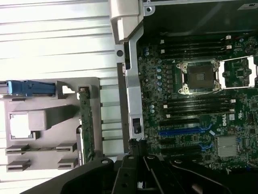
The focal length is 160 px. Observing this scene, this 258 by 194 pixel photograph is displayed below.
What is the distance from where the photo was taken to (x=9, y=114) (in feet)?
1.132

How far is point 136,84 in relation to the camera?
20.1cm

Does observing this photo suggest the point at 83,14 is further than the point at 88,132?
Yes

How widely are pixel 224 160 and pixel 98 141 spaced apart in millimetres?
291

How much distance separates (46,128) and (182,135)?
27.4cm

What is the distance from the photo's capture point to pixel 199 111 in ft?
1.153

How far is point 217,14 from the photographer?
0.845ft

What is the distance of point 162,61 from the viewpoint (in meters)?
0.348

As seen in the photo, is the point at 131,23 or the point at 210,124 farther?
the point at 210,124

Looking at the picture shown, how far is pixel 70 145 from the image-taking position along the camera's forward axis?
1.140ft

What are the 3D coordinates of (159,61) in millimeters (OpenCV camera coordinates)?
(66, -81, 342)

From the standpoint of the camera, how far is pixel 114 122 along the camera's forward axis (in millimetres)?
370

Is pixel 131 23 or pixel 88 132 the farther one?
pixel 88 132

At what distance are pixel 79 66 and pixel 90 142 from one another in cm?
17.3

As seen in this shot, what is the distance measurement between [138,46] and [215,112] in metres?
0.224

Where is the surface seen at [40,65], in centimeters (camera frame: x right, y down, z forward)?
(-20.3, -7.8, 36.5)

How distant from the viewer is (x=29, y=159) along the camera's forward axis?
0.361 m

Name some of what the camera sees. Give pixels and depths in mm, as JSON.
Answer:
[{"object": "gpu", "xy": [86, 121], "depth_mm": 303}]
